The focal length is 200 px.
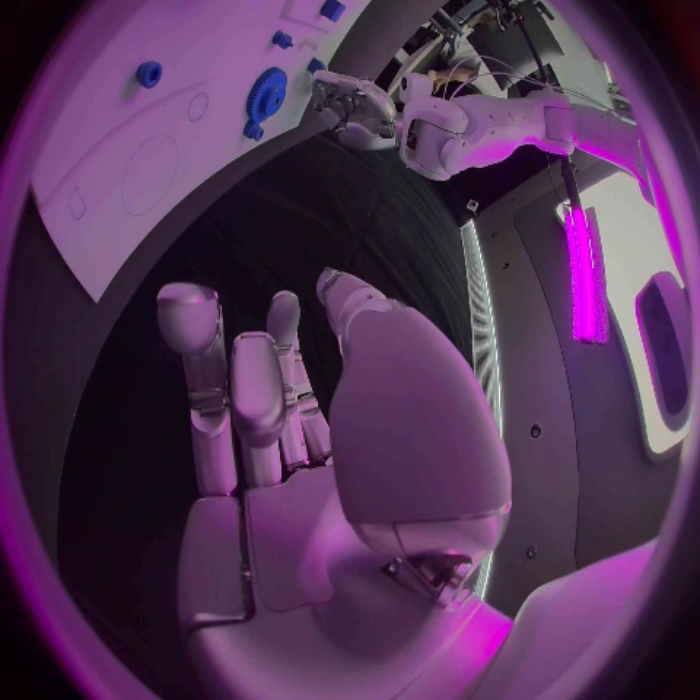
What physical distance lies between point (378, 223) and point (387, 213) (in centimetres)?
17.0

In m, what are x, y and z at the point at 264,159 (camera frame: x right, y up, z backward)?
(-0.153, 0.294, -0.295)

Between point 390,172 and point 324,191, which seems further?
point 390,172

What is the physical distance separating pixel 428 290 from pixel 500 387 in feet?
2.738

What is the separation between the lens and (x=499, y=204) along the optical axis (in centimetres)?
189.4

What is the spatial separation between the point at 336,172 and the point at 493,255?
193.1 cm

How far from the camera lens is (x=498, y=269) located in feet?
5.359

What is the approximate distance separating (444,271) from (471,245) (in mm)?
1200

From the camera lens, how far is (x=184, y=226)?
8.00 inches

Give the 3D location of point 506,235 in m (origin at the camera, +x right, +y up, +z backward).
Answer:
(1.850, 1.042, -1.644)

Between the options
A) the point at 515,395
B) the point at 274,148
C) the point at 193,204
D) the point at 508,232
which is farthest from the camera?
the point at 508,232

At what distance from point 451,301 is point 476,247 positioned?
1272 mm

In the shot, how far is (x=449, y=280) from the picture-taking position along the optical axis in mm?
1503

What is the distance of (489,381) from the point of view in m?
1.243

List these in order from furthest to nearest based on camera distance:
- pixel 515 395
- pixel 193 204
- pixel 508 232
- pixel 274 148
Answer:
pixel 508 232, pixel 515 395, pixel 274 148, pixel 193 204

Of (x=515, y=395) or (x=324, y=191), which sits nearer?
(x=324, y=191)

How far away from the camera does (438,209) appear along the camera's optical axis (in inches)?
75.13

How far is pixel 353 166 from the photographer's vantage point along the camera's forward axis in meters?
1.008

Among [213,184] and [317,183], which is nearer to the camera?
[213,184]

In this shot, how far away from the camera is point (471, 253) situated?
204.8 cm

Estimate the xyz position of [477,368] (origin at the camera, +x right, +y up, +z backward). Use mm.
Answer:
(1018, -113, -1300)

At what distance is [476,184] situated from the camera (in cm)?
201.5

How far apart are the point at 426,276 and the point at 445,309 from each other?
0.839 ft
